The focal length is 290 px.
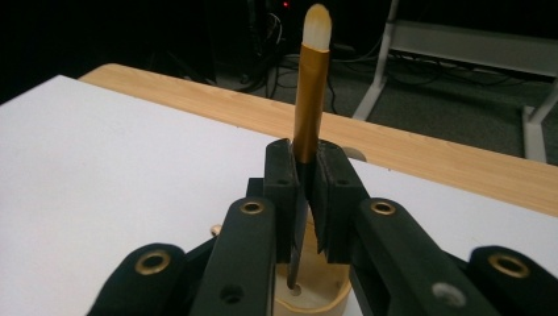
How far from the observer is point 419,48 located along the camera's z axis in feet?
4.675

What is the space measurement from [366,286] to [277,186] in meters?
0.034

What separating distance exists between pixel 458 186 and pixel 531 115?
148.0 centimetres

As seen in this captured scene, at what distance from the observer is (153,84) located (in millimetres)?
526

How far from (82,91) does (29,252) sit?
0.307 m

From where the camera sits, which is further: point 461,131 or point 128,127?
point 461,131

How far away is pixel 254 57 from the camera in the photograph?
1.669 metres

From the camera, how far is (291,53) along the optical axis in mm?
1935

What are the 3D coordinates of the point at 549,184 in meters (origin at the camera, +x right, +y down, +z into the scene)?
(0.301, 0.030, 0.316)

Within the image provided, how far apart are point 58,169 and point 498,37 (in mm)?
1622

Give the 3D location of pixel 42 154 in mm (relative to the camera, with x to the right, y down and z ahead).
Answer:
(-314, -4, 378)

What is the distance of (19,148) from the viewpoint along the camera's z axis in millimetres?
389

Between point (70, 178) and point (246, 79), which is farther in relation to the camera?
point (246, 79)

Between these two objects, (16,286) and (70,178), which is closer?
(16,286)

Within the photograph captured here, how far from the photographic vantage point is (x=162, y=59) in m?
1.498

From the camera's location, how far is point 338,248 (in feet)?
0.271

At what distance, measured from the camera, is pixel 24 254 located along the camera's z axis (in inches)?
10.82
